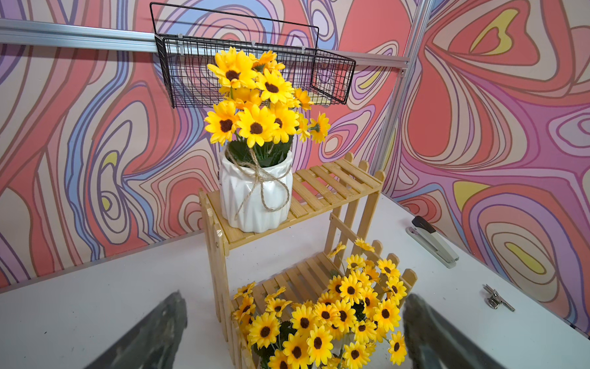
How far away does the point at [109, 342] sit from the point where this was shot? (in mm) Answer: 397 mm.
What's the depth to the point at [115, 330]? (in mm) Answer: 413 mm.
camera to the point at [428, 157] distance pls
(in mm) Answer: 796 mm.
